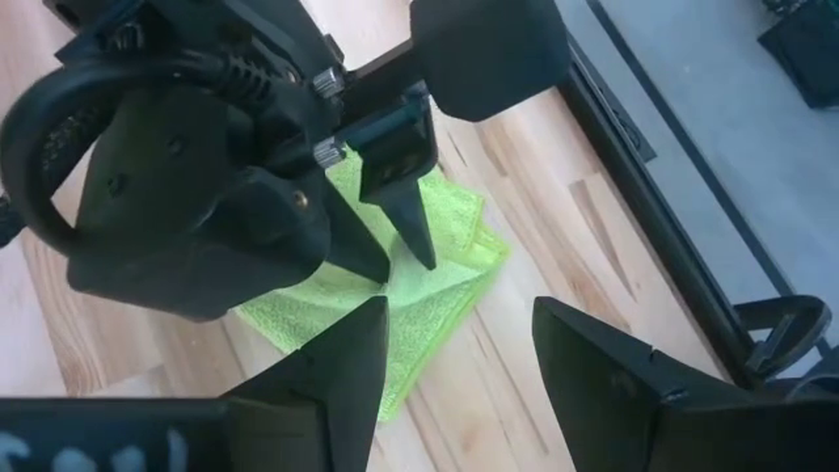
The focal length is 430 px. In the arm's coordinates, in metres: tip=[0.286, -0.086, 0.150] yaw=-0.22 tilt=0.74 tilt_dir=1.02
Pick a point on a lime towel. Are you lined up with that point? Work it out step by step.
Lime towel: pixel (433, 295)
Spot straight below the gripper: (360, 354)
Gap right in the picture ≈ 0.044 m
Gap up in the picture ≈ 0.037 m
Picture right, in the arm's axes = (cos(yaw), sin(yaw)) = (cos(-0.22), sin(-0.22)) = (0.976, -0.218)
Picture up, in the arm's axes = (-sin(yaw), cos(yaw)) = (0.218, 0.976)
Move = gap right × picture right + gap up × picture up = 0.044 × (0.976, -0.218) + 0.037 × (0.218, 0.976) = (0.051, 0.027) m
Goal = tip + move = (0.286, -0.086) + (0.051, 0.027) = (0.337, -0.059) m
Length of the move = √(0.051² + 0.027²) = 0.058 m
Lined up (within 0.02 m)? 0.058 ≥ 0.02, so no
